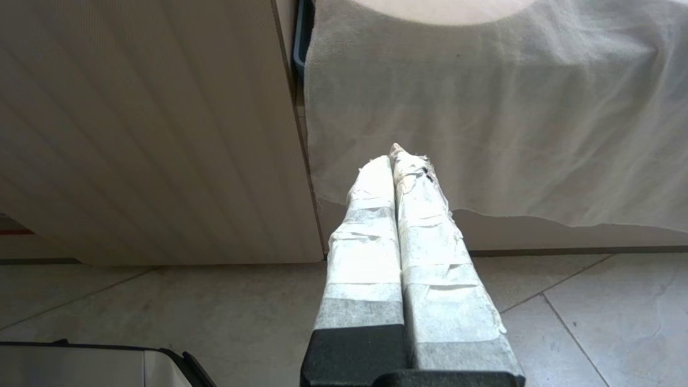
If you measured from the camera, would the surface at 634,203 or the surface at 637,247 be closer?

the surface at 634,203

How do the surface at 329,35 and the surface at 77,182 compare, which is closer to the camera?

the surface at 329,35

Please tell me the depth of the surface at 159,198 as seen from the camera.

about 508 mm

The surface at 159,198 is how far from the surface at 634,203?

about 609 mm

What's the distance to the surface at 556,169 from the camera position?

about 450 mm

